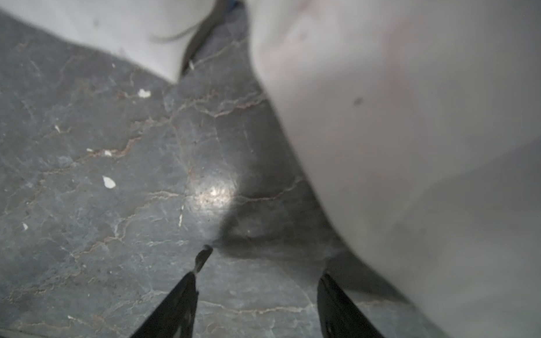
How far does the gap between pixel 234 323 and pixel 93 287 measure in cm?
11.3

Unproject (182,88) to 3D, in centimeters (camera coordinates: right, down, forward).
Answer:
(-3.7, -3.2, 8.0)

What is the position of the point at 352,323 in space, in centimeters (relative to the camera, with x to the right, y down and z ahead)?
(2.6, 4.6, 6.4)

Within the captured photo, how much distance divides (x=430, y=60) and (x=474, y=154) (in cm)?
3.4

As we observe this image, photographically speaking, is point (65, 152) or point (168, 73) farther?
point (65, 152)

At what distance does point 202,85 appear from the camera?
78 mm

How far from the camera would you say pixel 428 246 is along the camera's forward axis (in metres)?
0.085

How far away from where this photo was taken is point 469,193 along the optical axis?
7.6cm

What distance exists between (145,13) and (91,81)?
0.041m

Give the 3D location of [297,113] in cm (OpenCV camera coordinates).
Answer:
(1.0, -2.0, 7.6)

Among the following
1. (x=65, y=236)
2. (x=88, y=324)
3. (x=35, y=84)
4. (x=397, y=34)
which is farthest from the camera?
(x=88, y=324)

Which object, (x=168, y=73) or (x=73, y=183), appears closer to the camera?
(x=168, y=73)

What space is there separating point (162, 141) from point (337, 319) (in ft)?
0.327

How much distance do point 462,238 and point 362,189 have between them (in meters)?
0.042

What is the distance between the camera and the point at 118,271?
12.9 centimetres

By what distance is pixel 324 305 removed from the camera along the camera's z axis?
0.279 ft

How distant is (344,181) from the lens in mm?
82

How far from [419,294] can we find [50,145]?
7.97 inches

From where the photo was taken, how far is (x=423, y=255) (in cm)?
8.7

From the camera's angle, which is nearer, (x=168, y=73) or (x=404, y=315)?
(x=168, y=73)

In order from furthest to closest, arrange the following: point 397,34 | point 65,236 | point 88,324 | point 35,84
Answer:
point 88,324, point 65,236, point 35,84, point 397,34

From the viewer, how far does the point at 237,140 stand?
0.275 ft

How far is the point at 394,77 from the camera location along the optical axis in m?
0.068
